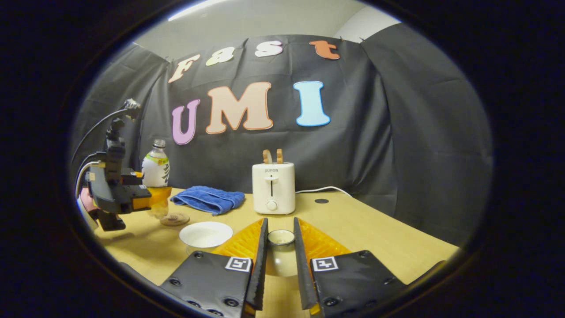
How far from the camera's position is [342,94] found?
66.6 centimetres

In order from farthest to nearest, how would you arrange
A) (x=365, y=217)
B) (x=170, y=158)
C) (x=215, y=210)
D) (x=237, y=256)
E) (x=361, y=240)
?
(x=170, y=158), (x=215, y=210), (x=365, y=217), (x=361, y=240), (x=237, y=256)

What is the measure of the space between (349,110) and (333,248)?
0.755 m

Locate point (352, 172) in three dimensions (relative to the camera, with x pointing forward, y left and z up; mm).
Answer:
(685, -370, -60)

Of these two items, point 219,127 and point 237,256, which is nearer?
point 237,256

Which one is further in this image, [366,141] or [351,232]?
[366,141]

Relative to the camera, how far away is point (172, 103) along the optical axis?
28.82 inches

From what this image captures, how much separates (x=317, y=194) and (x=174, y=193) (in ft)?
2.448

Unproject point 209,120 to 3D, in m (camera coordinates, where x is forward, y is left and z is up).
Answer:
(0.718, 0.436, 0.277)

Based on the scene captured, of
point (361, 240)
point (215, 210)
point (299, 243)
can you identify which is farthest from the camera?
point (215, 210)

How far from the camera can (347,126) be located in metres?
0.654

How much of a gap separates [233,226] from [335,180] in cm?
55.5

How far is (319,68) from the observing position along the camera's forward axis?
0.675 meters

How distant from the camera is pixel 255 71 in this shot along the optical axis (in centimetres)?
68.7

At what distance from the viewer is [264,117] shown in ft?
2.327

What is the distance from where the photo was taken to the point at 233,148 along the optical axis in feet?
2.399

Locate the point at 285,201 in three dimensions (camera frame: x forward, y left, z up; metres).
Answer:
(0.414, -0.008, -0.135)

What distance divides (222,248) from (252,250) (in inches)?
0.91

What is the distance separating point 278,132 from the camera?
0.720 meters

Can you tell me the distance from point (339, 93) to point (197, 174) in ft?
3.264

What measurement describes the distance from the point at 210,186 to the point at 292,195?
1.887 feet

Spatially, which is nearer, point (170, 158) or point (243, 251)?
point (243, 251)

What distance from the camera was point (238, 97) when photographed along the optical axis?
0.698 m
